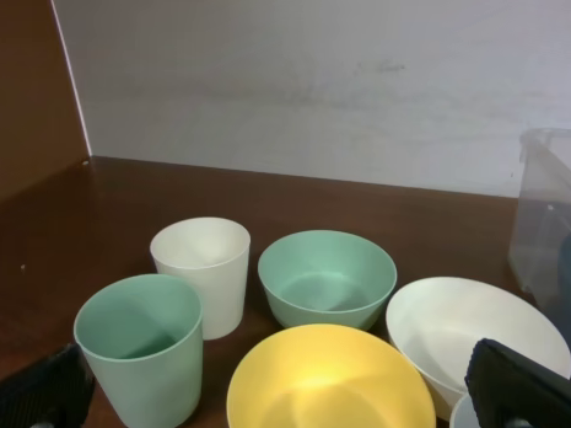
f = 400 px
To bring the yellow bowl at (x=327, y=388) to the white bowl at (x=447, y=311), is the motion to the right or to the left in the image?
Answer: Right.
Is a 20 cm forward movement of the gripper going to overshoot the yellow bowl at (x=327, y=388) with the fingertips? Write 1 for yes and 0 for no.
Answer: 1
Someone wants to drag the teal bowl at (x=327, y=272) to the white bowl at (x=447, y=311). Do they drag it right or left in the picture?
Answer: Right.
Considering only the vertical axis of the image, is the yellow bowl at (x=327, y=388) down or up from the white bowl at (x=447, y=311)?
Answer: Down.
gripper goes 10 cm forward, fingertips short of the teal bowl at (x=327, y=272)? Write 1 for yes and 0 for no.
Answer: 1
